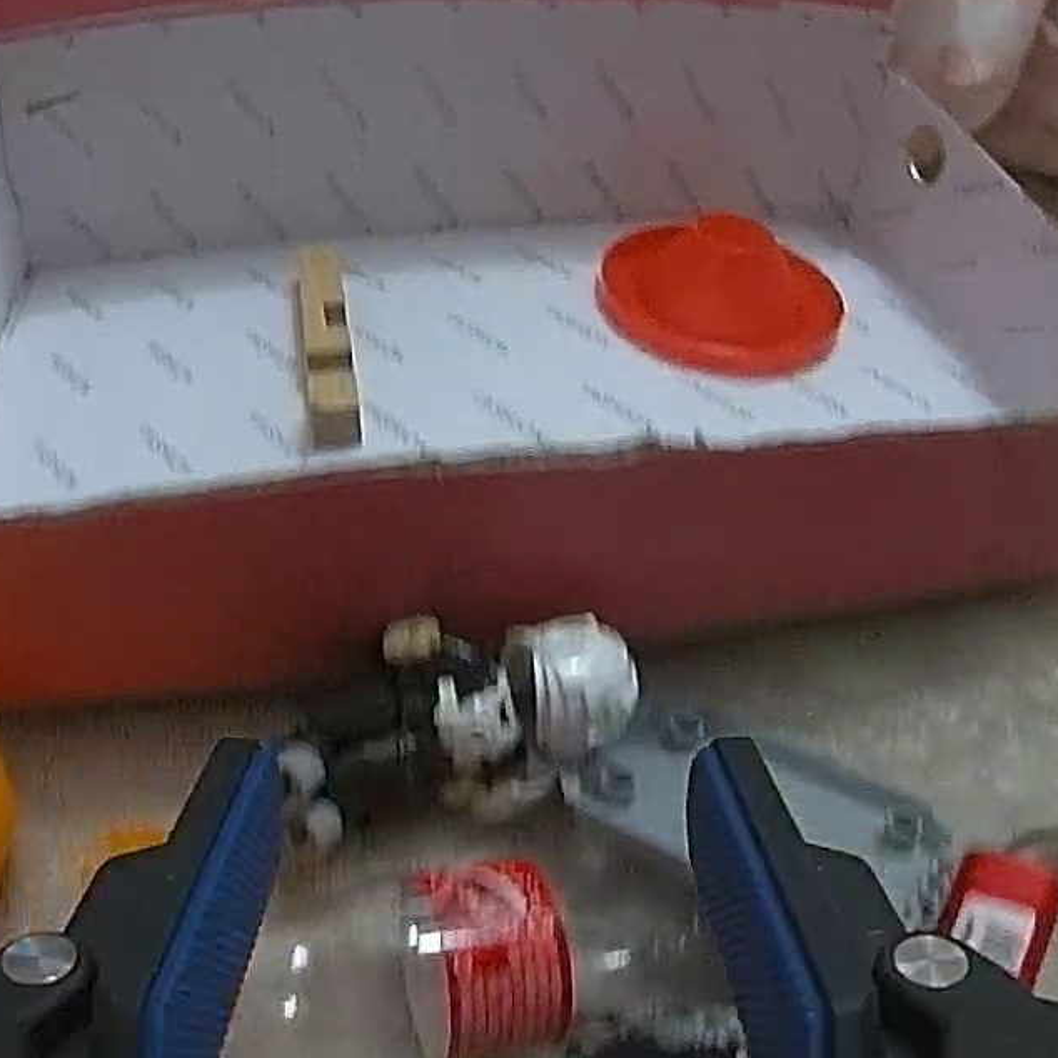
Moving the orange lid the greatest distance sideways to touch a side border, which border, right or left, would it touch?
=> Left
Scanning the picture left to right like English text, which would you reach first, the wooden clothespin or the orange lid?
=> The wooden clothespin
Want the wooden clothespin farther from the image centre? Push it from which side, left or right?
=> Right
